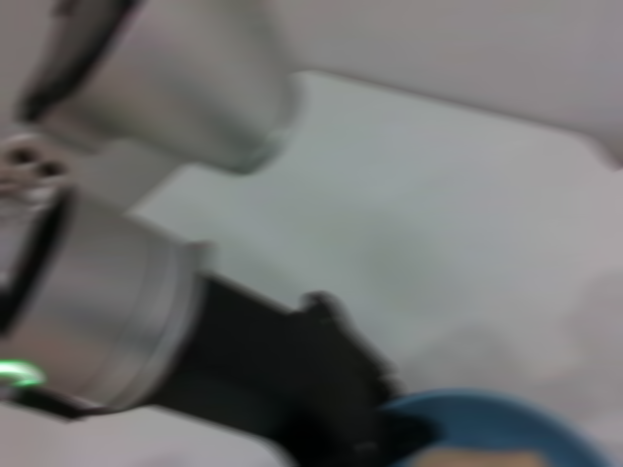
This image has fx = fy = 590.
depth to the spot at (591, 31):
15.2 inches
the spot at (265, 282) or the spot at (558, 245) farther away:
the spot at (265, 282)
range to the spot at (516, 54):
17.6 inches
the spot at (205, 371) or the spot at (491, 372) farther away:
the spot at (491, 372)
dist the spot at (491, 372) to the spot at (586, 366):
2.1 inches
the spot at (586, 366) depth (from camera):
13.2 inches
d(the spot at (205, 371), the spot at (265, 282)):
11.6 inches
